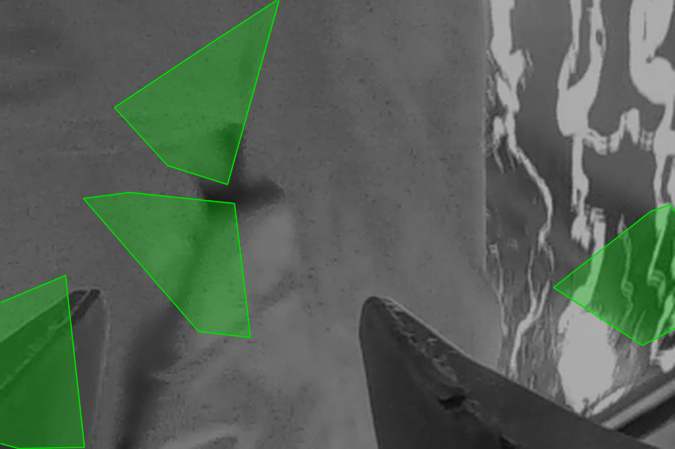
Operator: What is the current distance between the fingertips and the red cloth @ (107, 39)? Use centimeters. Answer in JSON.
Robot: {"result_cm": 9.0}
